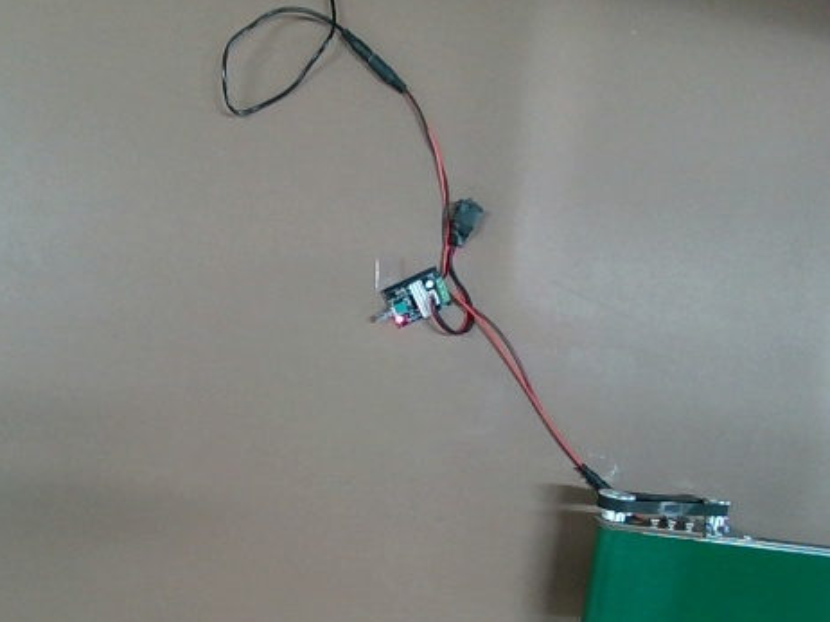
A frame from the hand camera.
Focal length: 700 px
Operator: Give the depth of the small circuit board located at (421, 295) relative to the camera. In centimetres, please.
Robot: roughly 57.9 centimetres
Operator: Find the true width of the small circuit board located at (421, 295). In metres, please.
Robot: roughly 0.036 metres
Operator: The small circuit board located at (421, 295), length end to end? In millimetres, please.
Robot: roughly 55 millimetres
